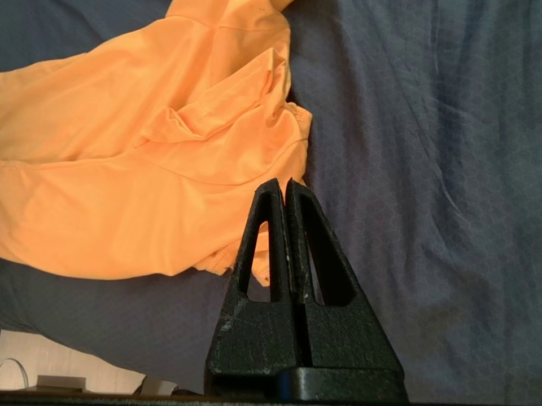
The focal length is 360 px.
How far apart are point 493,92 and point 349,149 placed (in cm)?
10.7

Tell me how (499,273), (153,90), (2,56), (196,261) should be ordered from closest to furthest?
(499,273)
(196,261)
(153,90)
(2,56)

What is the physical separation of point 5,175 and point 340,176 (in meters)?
0.43

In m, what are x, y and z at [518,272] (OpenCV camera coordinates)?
(0.157, 0.044, 0.237)

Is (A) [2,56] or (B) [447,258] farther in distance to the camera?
(A) [2,56]

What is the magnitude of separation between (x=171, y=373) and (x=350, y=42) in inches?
13.62

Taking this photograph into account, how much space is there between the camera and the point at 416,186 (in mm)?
273

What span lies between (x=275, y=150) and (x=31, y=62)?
0.43 meters

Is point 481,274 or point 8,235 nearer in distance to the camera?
point 481,274

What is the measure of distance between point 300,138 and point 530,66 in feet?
0.55

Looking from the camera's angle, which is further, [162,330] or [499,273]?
[162,330]

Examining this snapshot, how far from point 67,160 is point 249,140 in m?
0.24

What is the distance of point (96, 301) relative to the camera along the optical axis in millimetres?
373

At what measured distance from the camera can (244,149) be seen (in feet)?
1.07

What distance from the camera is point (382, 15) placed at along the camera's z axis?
314mm

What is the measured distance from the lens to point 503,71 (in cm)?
26.8

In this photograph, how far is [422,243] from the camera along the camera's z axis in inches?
10.31

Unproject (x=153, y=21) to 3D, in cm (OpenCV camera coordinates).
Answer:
(-14.1, -21.6, 42.3)

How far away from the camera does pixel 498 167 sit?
25.4 centimetres

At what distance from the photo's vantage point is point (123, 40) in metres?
0.43

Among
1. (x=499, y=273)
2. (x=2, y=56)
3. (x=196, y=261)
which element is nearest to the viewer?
(x=499, y=273)

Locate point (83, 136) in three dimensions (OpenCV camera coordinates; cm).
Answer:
(-22.2, -7.9, 41.7)

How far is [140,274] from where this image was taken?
341mm
